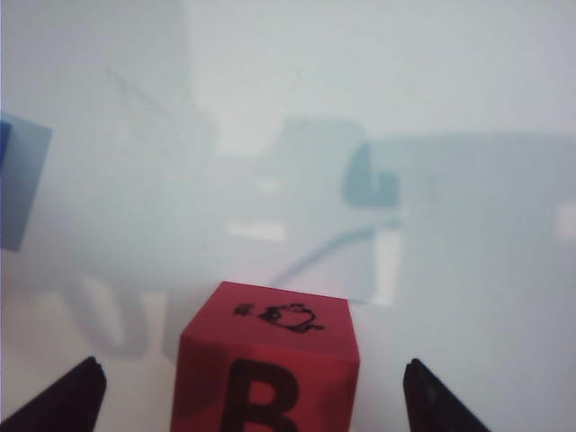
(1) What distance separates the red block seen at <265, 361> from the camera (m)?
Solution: About 0.107 m
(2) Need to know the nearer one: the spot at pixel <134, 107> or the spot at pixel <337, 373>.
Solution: The spot at pixel <337, 373>
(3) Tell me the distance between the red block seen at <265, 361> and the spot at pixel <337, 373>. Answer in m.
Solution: About 0.019 m
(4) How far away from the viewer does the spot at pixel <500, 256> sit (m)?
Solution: About 0.150 m
